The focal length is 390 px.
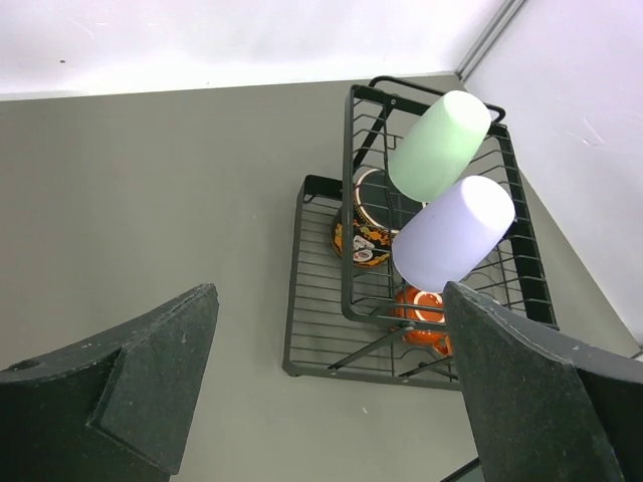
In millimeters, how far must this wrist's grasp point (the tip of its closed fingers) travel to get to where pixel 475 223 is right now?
204

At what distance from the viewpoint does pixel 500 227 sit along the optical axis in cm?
31.5

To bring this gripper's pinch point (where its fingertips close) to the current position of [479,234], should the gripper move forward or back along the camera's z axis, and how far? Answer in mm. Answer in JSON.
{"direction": "forward", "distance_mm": 167}

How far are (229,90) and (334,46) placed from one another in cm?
22.5

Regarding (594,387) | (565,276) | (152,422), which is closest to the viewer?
(594,387)

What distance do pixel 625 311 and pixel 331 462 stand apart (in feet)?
2.217

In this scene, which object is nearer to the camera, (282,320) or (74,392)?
(74,392)

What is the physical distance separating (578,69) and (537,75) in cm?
8.6

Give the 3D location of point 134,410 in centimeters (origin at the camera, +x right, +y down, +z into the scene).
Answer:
(-4.4, 3.8, 8.9)

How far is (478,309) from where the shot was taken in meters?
0.114

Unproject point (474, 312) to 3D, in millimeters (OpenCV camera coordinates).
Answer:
(44, 21, 117)

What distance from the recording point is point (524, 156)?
895 mm

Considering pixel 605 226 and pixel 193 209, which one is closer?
pixel 193 209

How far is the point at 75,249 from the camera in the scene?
49.9 centimetres

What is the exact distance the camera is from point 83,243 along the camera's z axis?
1.658 ft

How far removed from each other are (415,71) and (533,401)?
0.952 meters

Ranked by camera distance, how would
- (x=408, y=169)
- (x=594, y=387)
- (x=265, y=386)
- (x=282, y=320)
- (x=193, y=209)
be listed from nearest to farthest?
(x=594, y=387), (x=408, y=169), (x=265, y=386), (x=282, y=320), (x=193, y=209)

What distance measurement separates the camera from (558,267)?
29.44 inches

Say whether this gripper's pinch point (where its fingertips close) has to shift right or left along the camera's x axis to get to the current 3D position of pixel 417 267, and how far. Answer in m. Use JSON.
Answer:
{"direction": "right", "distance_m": 0.084}

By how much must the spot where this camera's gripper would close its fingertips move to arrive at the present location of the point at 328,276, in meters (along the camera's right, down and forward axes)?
(0.001, 0.032, 0.427)

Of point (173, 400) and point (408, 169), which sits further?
point (408, 169)

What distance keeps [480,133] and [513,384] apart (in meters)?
0.329

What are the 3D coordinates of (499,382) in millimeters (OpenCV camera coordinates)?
(44, 36, 99)

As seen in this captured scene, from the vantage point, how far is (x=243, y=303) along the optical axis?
53.2 cm

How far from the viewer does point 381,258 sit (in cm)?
56.3

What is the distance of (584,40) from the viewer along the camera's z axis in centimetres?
73.5

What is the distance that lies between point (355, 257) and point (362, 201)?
0.307 ft
